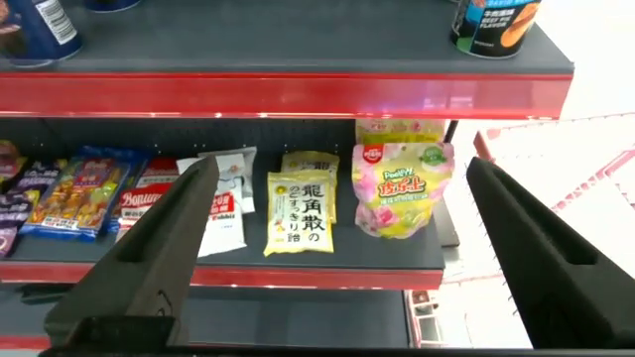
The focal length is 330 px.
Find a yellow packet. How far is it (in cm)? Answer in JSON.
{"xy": [298, 213], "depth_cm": 65.3}
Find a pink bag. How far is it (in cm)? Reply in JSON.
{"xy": [401, 188], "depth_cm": 55.7}
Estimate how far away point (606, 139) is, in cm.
58.1
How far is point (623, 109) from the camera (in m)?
0.551
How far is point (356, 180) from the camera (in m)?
0.556
